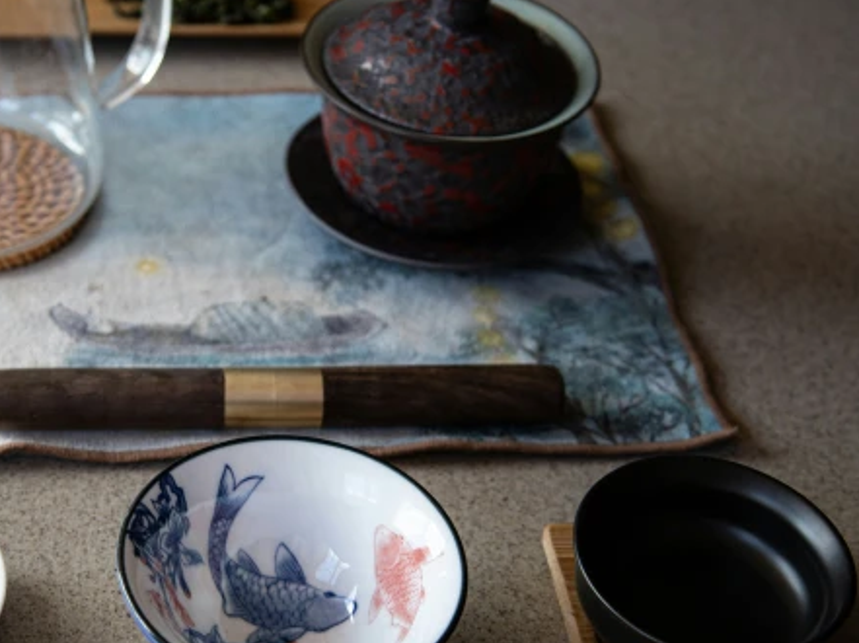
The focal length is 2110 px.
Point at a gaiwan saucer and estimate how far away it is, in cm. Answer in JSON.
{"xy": [417, 246], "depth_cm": 68.7}
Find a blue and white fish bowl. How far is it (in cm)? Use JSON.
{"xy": [293, 573], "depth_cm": 57.8}
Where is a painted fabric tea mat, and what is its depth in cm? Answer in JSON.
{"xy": [205, 304], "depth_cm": 68.5}
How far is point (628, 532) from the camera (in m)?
0.586
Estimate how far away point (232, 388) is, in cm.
63.0
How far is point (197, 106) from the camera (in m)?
0.776
